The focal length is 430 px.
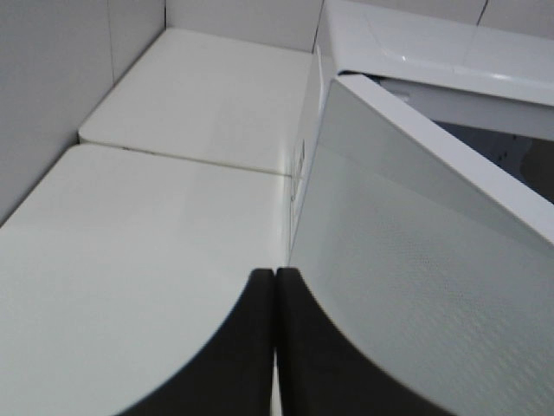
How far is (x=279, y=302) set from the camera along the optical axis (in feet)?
0.319

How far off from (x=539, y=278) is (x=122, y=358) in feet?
1.083

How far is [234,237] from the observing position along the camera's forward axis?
1.686 feet

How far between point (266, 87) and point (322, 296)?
0.570 metres

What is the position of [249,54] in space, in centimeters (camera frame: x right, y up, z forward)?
(-5.9, 31.1, 98.9)

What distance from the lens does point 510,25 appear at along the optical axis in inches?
38.50

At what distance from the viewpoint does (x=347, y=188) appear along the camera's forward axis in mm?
322

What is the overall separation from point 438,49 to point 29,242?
1.531 feet

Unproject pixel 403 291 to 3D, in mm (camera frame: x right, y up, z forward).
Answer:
(84, -67, 282)

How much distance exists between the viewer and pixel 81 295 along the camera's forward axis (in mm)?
425

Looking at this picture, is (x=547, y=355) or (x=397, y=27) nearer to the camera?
(x=547, y=355)

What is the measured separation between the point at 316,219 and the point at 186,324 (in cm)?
16.4

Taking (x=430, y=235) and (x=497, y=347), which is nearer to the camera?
(x=497, y=347)

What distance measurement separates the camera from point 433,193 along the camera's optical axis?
0.247 m

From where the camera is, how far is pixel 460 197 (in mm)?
231

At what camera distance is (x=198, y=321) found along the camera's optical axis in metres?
0.416

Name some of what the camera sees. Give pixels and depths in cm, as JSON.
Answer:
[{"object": "open microwave door", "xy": [415, 260], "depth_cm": 26.7}]

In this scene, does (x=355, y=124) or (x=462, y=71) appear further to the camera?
(x=462, y=71)
